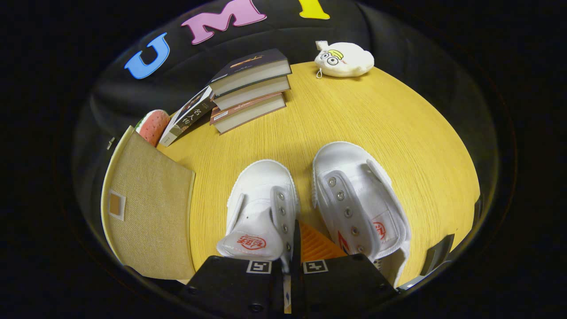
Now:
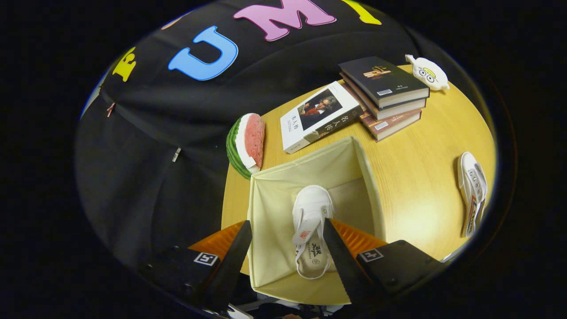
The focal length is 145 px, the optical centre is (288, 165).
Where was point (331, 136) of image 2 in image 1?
[194, 130]
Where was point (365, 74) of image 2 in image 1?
[232, 65]
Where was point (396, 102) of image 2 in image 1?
[235, 87]
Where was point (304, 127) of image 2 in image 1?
[175, 122]
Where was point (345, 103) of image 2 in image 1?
[202, 97]
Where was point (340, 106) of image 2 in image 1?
[199, 100]
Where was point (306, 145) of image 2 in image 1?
[175, 139]
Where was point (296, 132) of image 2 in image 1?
[168, 127]
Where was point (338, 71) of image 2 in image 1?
hidden
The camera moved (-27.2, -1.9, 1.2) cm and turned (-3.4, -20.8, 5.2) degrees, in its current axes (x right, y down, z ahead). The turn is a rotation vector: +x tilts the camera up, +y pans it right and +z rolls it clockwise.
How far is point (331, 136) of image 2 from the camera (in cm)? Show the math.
Match in image 1: (194, 130)
Lens distortion: too large to triangulate
Depth ~ 40.3 cm
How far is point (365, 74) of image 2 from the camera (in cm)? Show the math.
Match in image 1: (232, 65)
Lens distortion: too large to triangulate
Depth ~ 27.2 cm
